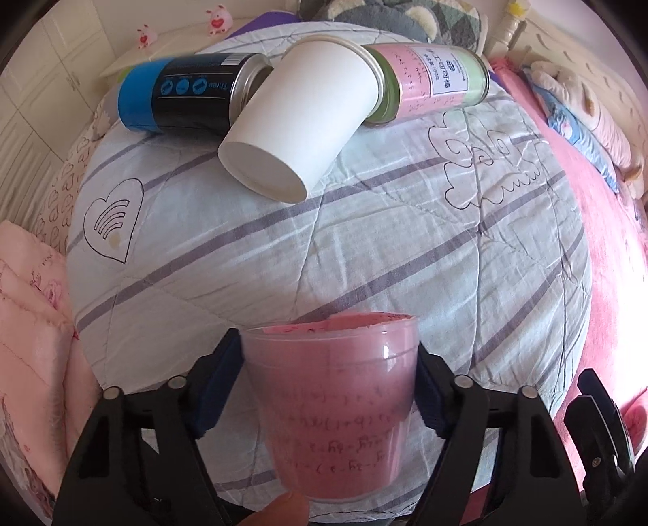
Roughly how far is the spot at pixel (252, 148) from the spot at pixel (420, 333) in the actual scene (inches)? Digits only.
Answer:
4.9
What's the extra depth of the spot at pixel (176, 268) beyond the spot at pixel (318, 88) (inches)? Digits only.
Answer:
0.9
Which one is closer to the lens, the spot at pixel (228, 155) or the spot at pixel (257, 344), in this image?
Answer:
spot at pixel (257, 344)
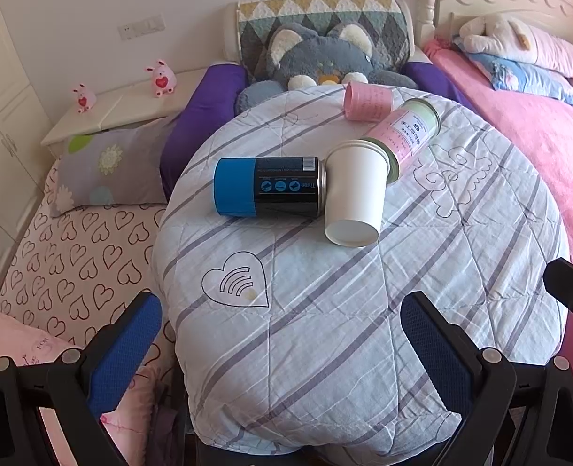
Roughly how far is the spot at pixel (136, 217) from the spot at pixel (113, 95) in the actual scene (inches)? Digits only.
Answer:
32.8
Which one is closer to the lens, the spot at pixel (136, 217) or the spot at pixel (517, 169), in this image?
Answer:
spot at pixel (517, 169)
